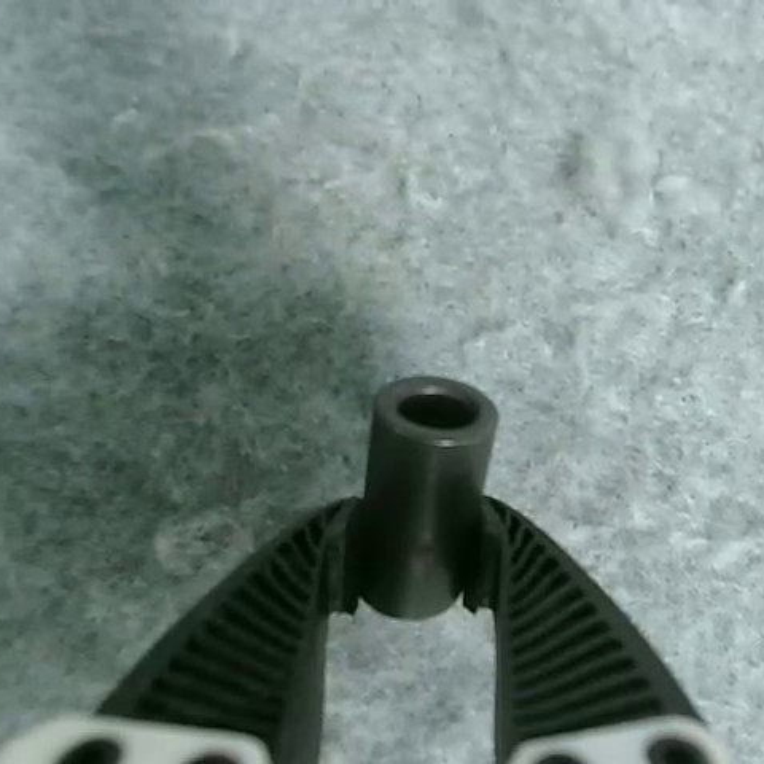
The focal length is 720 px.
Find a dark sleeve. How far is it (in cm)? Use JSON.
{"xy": [425, 476], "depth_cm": 10.7}
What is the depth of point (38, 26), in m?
0.161
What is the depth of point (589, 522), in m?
0.158
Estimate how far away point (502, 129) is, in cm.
17.8
